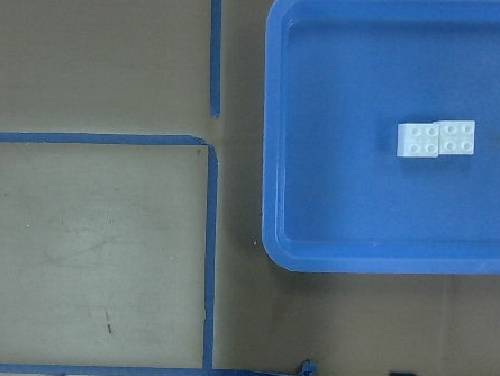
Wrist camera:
Operator: Rotating the image by a full turn, which half holds the blue tray at pixel (364, 60), left or right?
Options: right | left
Robot: right
Operator: For a grab at the centre of this view, which way should the robot correct to get the white block at pixel (417, 140), right or left?
Options: left | right
Robot: right
